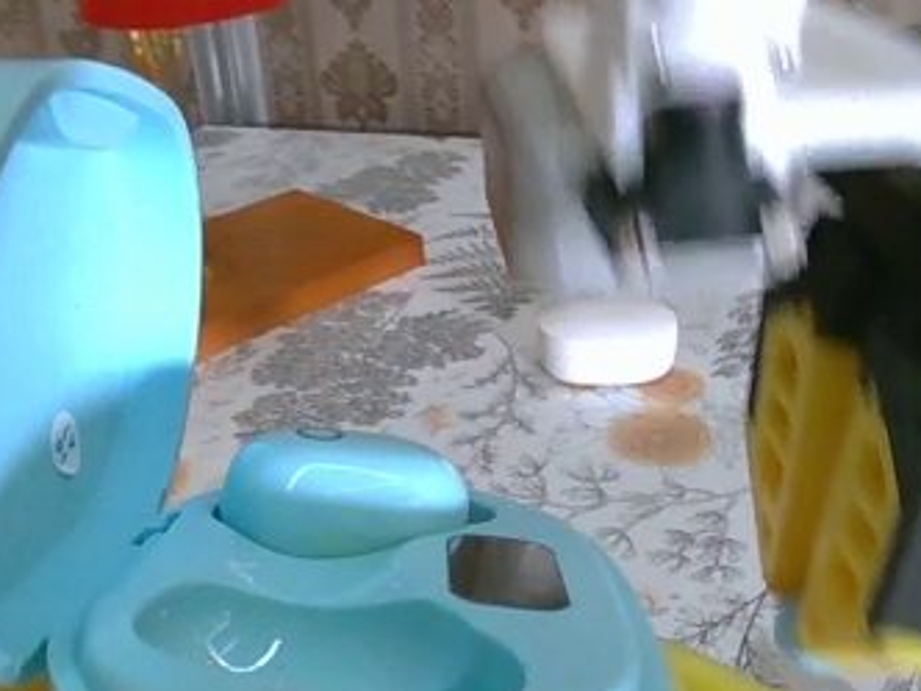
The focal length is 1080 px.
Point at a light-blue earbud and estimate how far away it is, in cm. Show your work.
Pixel: (314, 492)
Endpoints: (223, 492), (467, 492)
Size in the image = 467 - 223 = 244 px
True size: about 1.9 cm
Depth = focal length * true size / size in the image = 1080 * 1.9 / 244 = 8.4 cm
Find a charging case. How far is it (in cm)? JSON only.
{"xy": [386, 684], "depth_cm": 6.8}
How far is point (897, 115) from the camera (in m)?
0.131
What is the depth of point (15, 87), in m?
0.061
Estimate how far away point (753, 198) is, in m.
0.135
